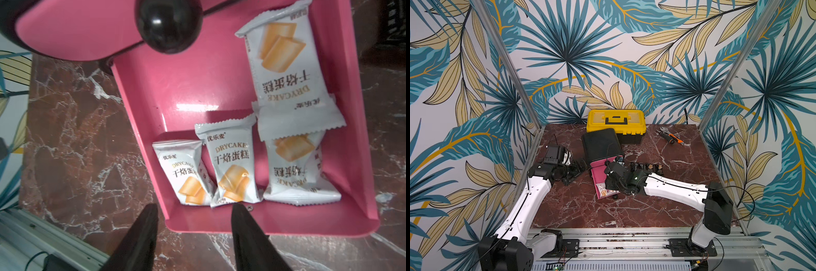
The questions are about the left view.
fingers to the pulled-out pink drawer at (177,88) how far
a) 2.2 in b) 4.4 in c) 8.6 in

b) 4.4 in

